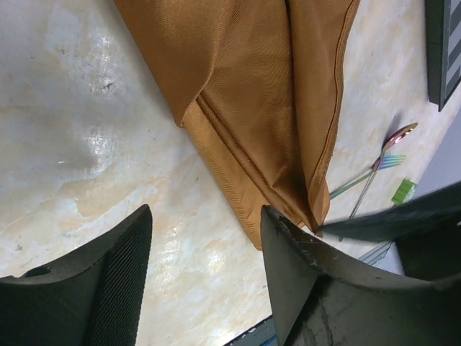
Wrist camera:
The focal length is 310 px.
* **left or right the cloth at x=243, y=55:** Right
* **axial distance tip to the cloth at x=243, y=55:** 8.7cm
